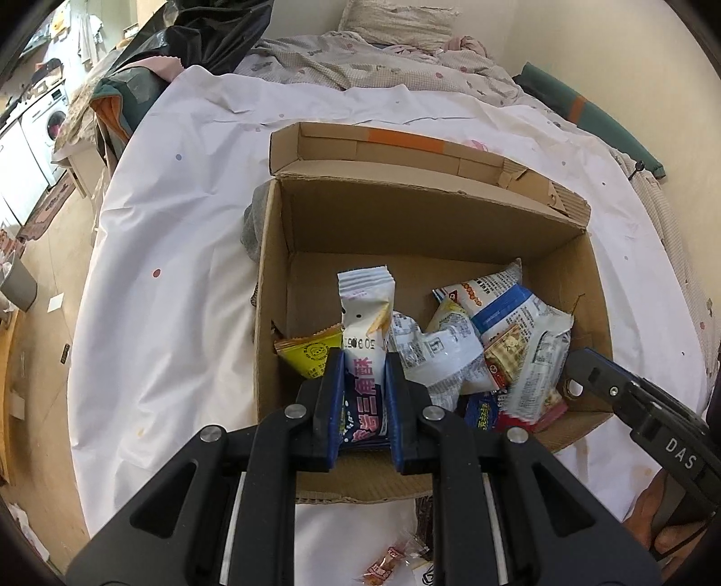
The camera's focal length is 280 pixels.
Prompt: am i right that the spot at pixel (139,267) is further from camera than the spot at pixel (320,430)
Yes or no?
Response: Yes

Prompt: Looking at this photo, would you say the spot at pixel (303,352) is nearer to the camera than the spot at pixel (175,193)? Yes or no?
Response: Yes

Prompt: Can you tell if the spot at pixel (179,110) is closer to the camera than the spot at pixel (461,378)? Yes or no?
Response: No

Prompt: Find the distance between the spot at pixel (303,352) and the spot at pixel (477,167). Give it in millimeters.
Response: 327 mm

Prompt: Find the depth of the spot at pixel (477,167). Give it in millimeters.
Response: 333 mm

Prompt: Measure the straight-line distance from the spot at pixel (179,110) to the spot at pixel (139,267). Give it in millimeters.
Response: 253 mm

